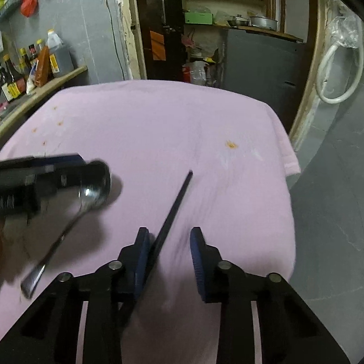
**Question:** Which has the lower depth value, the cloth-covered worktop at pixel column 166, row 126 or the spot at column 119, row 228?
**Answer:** That's the spot at column 119, row 228.

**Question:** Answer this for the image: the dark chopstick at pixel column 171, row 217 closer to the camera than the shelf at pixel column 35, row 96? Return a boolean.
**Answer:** True

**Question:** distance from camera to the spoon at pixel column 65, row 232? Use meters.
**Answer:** Estimated at 0.122 meters.

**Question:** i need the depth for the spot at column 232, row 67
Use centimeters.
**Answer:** 76.1 centimeters or so.

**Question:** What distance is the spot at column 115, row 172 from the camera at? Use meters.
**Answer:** Maybe 0.163 meters.

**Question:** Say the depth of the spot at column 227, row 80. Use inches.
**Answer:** Roughly 32.6 inches from the viewpoint.

